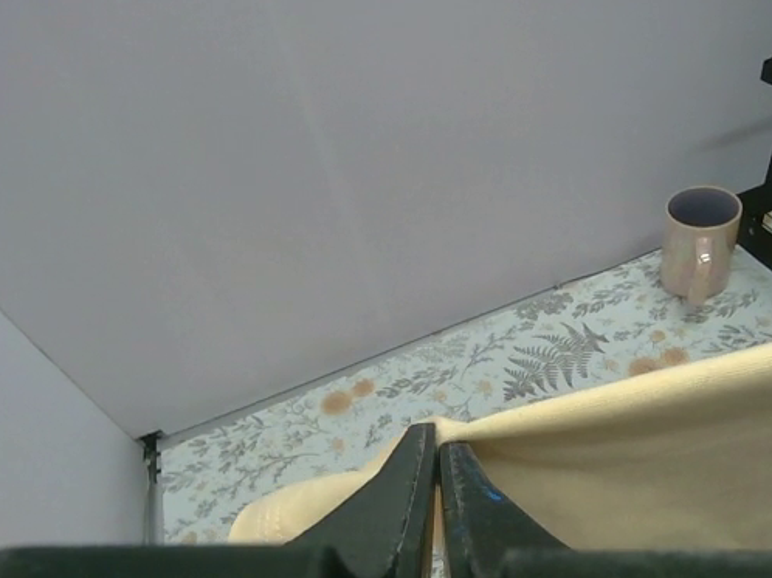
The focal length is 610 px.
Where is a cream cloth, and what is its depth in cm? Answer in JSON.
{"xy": [710, 448], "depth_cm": 16.8}
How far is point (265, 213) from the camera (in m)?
0.673
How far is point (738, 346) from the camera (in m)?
0.724
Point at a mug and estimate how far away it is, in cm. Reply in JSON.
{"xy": [704, 214], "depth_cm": 75.7}
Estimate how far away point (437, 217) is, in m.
0.744
